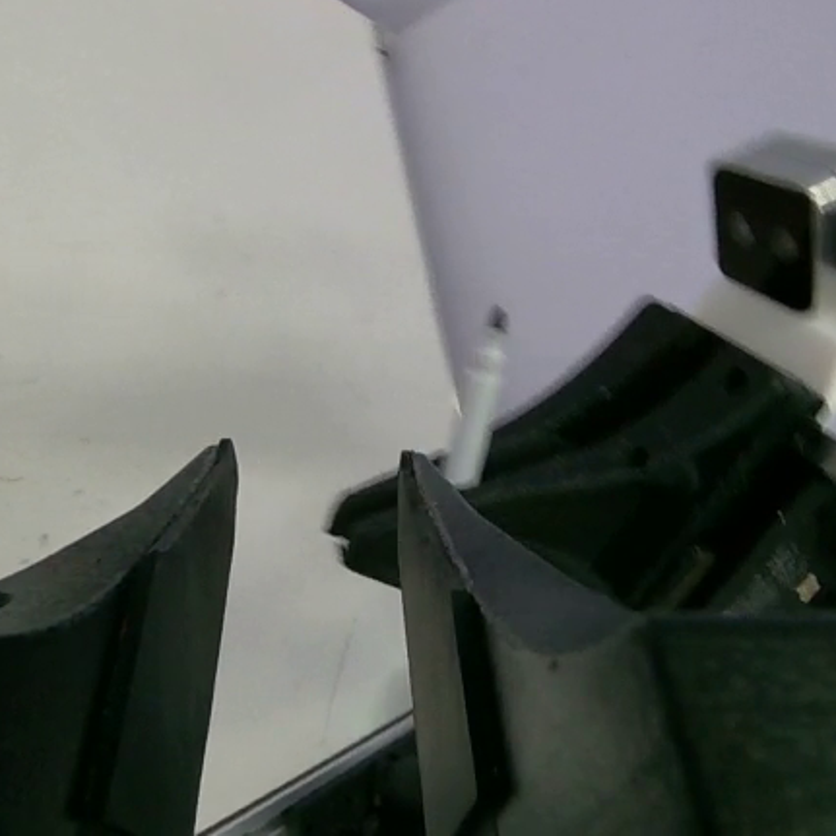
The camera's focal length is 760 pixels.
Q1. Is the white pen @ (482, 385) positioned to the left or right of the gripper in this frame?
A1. right

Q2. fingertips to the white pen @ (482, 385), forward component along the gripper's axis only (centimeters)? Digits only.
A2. 4.1

